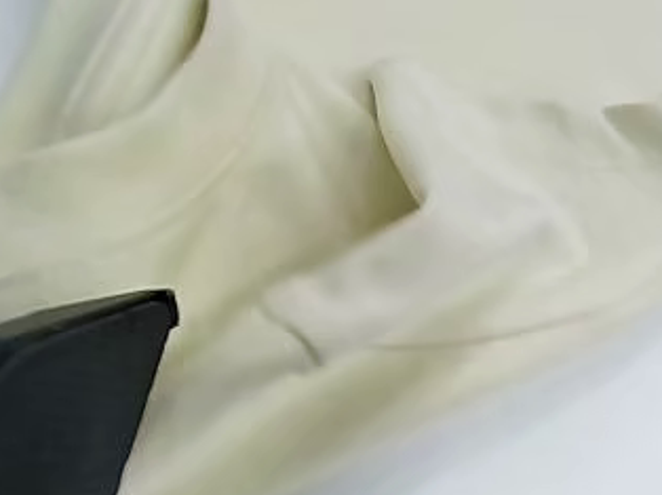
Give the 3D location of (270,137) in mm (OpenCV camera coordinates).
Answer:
(-14, -27, 168)

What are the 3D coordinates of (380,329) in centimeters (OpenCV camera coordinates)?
(1.1, 1.8, 13.7)

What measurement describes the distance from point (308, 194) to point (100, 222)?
49mm

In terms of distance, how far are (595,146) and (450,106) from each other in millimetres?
57

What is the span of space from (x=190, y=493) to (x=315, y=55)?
12.3 cm

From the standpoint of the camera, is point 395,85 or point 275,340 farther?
point 395,85

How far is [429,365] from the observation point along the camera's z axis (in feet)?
0.480

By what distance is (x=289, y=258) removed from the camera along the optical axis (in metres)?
0.149

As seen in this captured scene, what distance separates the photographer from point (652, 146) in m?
0.215

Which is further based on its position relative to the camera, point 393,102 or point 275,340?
point 393,102

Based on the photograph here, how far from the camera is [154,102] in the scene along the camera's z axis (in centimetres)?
15.6

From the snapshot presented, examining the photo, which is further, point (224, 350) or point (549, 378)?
point (549, 378)

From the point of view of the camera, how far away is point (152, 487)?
12.4cm

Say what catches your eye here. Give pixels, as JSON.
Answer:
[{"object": "shirt", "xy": [475, 3]}]

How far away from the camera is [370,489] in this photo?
0.139 metres

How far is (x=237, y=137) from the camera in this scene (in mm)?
163

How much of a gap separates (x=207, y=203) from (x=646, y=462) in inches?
5.21

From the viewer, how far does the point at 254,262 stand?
14.4cm
